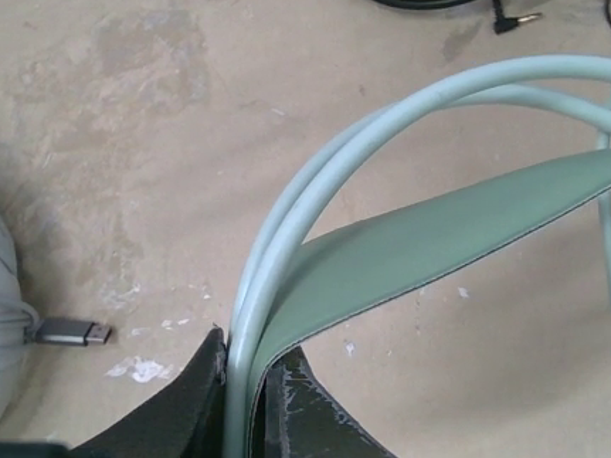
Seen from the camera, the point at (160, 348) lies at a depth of 366 mm.
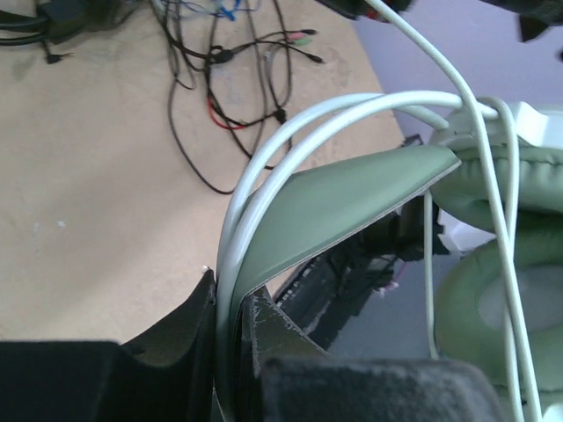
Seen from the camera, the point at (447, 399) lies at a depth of 32 mm.
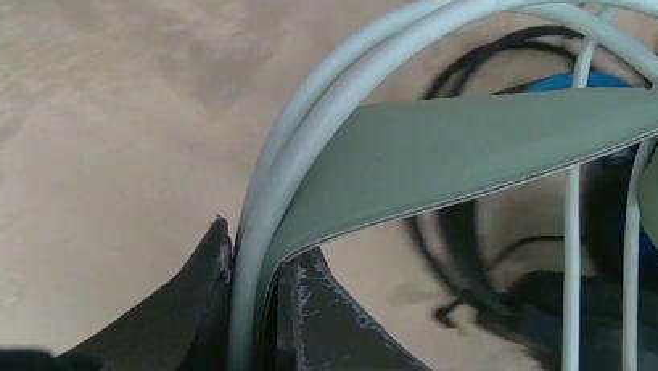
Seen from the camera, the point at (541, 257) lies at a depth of 459 mm.
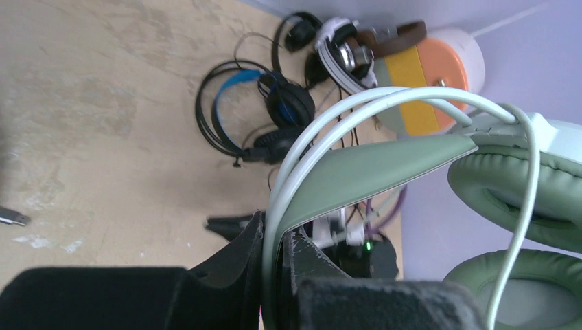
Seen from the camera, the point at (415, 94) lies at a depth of 133 mm.
